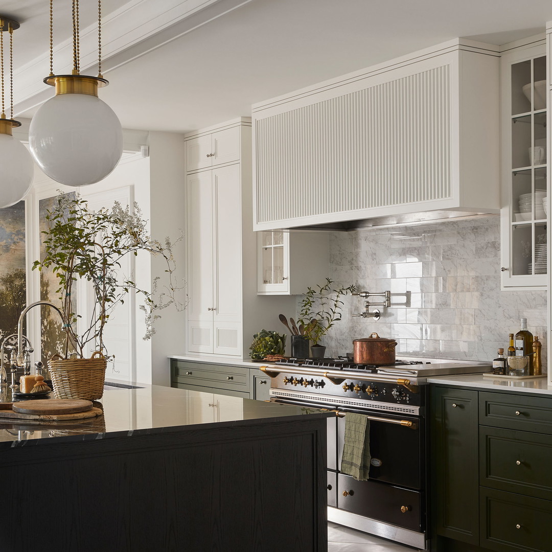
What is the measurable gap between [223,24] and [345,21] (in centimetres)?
62

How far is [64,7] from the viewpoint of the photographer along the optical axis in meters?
3.95

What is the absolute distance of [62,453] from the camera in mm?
2197

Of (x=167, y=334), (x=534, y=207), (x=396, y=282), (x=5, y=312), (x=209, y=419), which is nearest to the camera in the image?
(x=209, y=419)

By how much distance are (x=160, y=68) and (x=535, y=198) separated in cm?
233

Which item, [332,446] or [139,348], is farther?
[139,348]

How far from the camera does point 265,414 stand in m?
2.59

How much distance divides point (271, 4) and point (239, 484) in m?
2.25

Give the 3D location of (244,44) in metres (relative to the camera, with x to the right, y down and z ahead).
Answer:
(-0.18, -1.28, 4.12)

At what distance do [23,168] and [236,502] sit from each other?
5.37 feet

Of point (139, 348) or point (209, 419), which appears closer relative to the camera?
point (209, 419)

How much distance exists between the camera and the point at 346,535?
4.51 meters

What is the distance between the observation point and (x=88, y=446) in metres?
2.24

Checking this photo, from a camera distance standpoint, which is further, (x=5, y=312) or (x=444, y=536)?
(x=5, y=312)

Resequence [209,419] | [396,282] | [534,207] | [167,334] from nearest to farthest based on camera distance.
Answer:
[209,419] < [534,207] < [396,282] < [167,334]

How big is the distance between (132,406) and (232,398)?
16.6 inches

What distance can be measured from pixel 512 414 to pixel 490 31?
6.52 feet

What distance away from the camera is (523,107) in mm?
4105

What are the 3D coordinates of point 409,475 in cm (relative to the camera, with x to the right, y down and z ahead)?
(74, 111, 412)

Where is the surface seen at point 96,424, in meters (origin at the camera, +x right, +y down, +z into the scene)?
(-0.58, 0.48, 2.40)

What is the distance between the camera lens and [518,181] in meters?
4.09

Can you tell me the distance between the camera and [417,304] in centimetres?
498

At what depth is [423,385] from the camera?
4.09m
